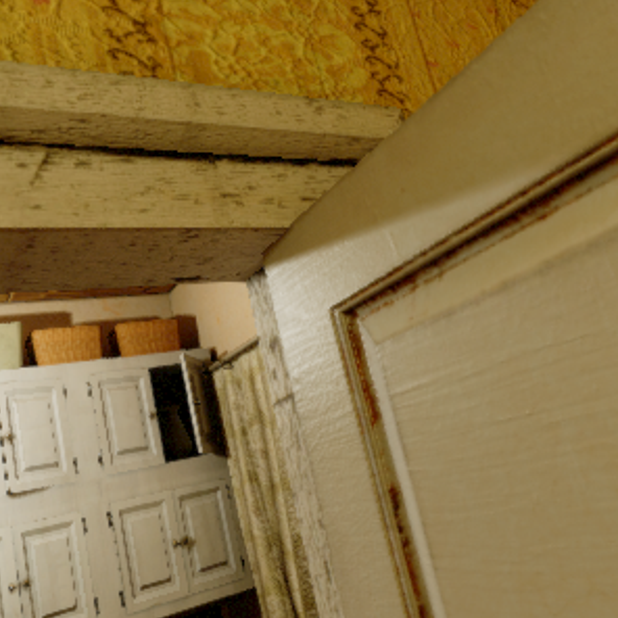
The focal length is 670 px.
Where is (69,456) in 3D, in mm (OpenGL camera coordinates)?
(-994, -613, -2764)

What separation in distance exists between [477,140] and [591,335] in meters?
0.22

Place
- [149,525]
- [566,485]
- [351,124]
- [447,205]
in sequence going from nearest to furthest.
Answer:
1. [566,485]
2. [447,205]
3. [351,124]
4. [149,525]

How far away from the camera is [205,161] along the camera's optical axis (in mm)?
920

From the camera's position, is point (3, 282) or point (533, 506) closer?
point (533, 506)

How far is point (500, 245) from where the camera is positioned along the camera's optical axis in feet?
2.18

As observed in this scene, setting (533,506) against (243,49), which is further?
(243,49)

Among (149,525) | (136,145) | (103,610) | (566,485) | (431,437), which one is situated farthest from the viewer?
(149,525)

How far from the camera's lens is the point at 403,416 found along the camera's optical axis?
78 cm

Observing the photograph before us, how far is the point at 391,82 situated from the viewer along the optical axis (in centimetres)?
122

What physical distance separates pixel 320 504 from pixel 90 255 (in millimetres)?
466

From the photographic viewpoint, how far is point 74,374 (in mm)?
2888

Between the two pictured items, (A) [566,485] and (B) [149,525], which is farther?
(B) [149,525]

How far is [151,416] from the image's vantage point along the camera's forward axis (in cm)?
297

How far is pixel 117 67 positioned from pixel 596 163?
0.67m

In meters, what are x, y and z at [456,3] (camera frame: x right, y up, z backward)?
(0.31, 0.64, -1.41)

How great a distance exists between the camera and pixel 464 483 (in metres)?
0.70

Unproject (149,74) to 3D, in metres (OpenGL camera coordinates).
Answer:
(-0.23, 0.34, -0.96)

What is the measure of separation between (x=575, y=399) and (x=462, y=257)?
0.65ft

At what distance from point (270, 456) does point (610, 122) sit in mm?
2241

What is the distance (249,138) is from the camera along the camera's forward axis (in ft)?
3.08

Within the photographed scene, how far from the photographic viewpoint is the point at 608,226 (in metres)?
0.55

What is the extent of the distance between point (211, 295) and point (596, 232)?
281 centimetres
